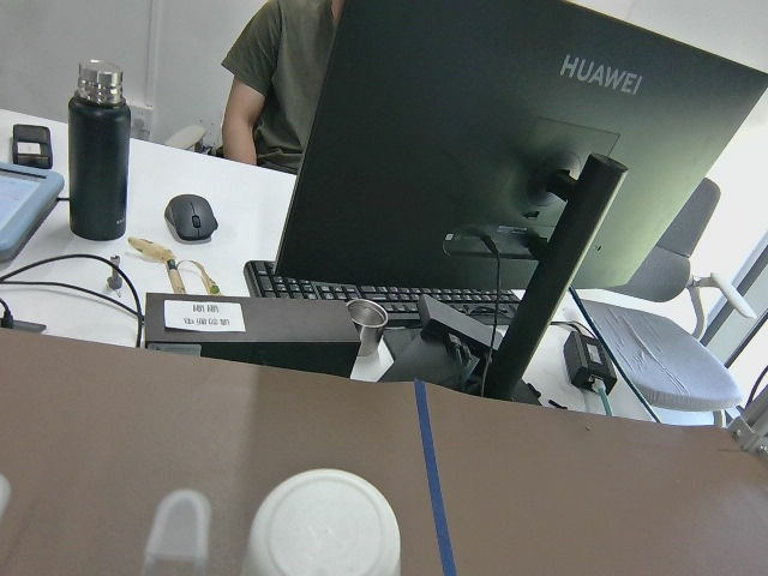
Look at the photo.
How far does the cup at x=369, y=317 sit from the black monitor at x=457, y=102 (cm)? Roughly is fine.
32

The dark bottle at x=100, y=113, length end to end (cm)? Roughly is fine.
23

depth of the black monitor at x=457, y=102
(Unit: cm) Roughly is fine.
50

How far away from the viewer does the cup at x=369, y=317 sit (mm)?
727

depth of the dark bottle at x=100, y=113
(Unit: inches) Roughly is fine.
27

